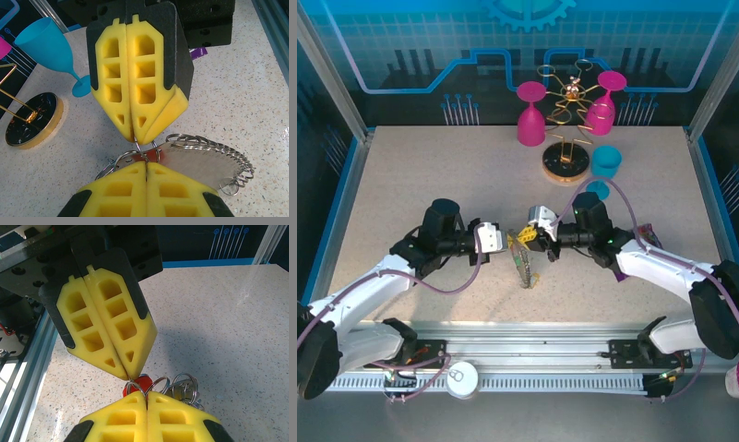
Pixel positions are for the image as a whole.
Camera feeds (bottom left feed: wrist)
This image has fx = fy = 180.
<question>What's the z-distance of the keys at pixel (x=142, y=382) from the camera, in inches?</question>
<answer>Roughly 4.2in.</answer>
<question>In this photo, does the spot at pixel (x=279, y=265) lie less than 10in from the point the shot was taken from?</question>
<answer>No.</answer>
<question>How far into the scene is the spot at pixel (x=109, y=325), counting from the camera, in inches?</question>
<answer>Roughly 3.8in.</answer>
